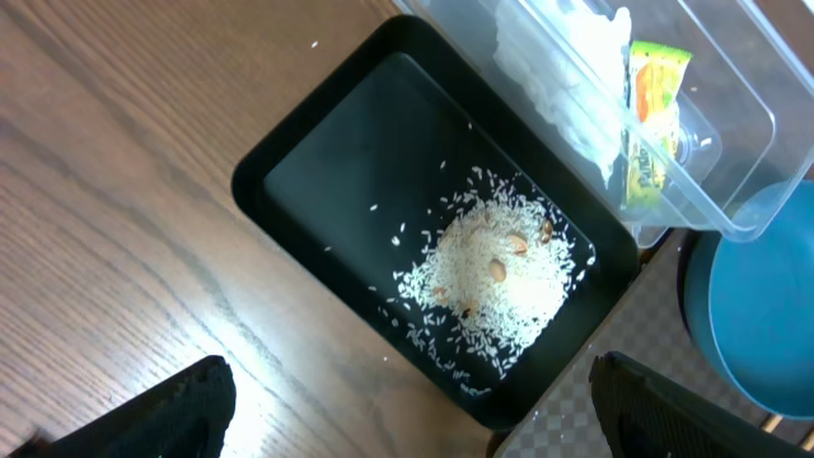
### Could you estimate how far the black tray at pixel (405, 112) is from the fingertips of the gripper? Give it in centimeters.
Around 26.9 cm.

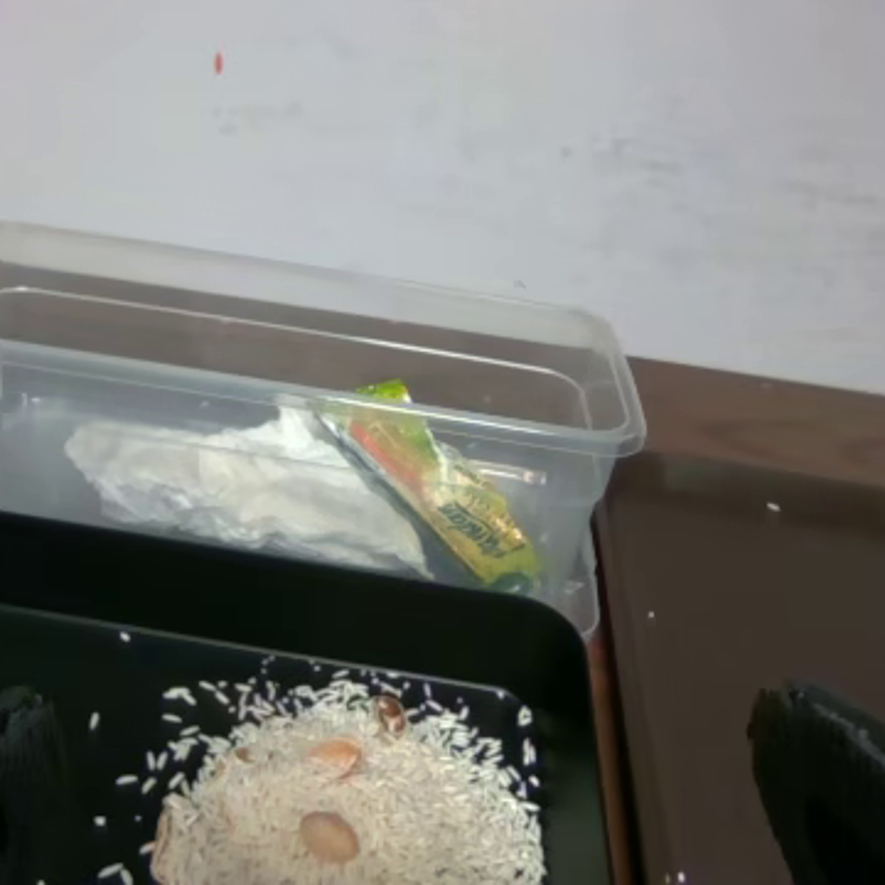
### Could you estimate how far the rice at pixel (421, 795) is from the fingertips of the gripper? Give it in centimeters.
Around 19.1 cm.

